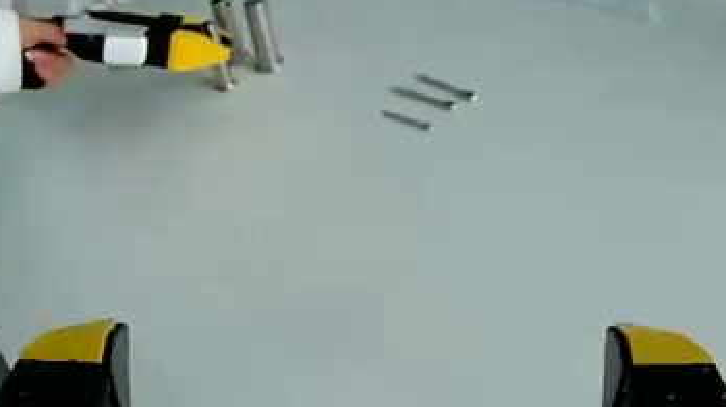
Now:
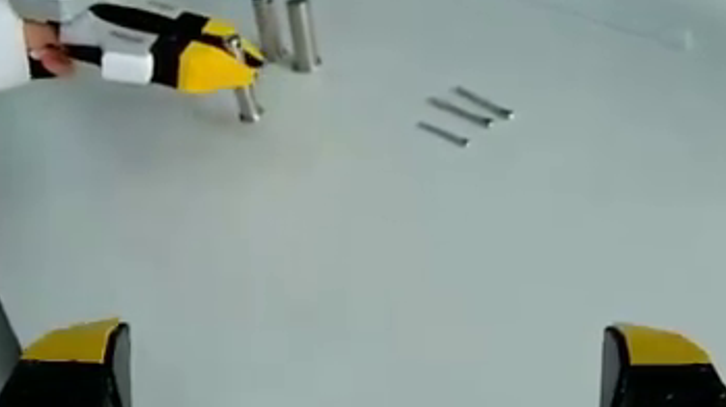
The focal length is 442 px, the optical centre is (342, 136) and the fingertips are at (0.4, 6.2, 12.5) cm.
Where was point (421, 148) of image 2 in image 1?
[392, 137]
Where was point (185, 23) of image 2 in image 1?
[165, 20]
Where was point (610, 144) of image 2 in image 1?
[580, 119]
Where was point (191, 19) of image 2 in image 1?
[169, 18]
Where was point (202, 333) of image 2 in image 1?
[187, 331]
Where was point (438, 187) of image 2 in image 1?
[412, 176]
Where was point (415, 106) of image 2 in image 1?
[379, 96]
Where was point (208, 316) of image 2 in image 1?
[193, 313]
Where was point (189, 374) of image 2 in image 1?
[177, 376]
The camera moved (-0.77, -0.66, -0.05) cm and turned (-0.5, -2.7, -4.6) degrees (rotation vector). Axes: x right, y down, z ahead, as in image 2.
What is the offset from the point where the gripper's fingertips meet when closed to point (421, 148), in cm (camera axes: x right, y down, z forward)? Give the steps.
In image 1: (392, 137)
Lens distortion: too large to triangulate
Estimated depth ≈ 29.1 cm
Right of the camera = (x - centre x) * depth / focal length = (421 - 342) * 29.1 / 442 = 5.2 cm
Down from the camera = (y - centre y) * depth / focal length = (148 - 136) * 29.1 / 442 = 0.8 cm
Offset = (right, down, depth) - fingertips = (5.2, 0.8, 29.1) - (0.4, 6.2, 12.5) = (4.8, -5.4, 16.6) cm
Between the fingers? no
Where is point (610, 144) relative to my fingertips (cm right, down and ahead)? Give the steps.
In image 1: (580, 119)
Lens distortion: too large to triangulate
Estimated depth ≈ 27.2 cm
Right of the camera ≈ 19.0 cm
Down from the camera ≈ 0.5 cm
Offset = (right, down, depth) - fingertips = (19.0, 0.5, 27.2) - (0.4, 6.2, 12.5) = (18.6, -5.7, 14.7) cm
Between the fingers? no
